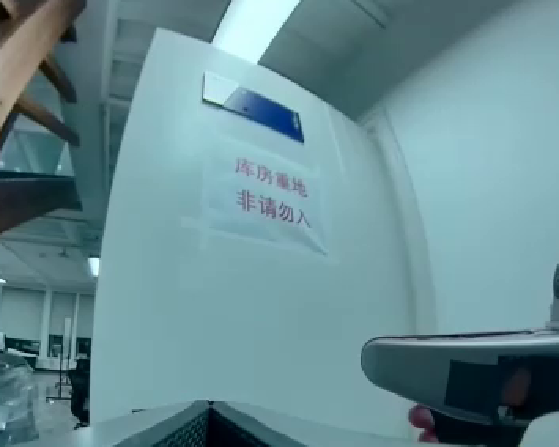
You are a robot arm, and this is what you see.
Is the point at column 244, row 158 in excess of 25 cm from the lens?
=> yes
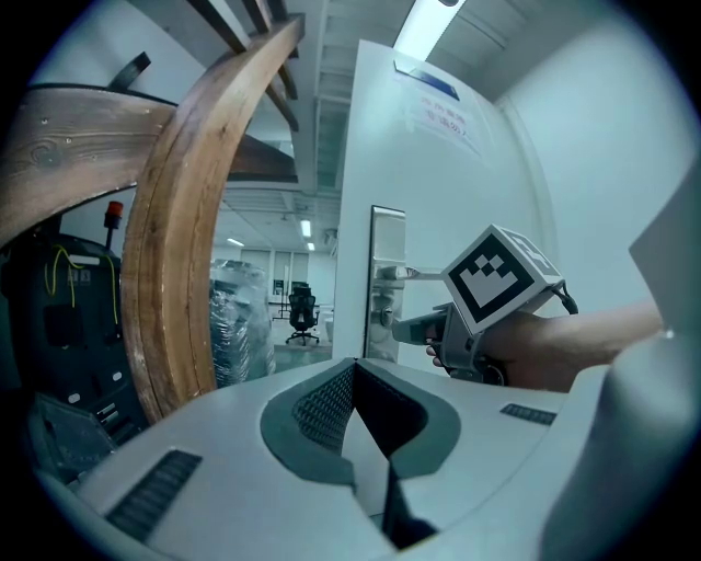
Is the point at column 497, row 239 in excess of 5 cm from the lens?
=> yes
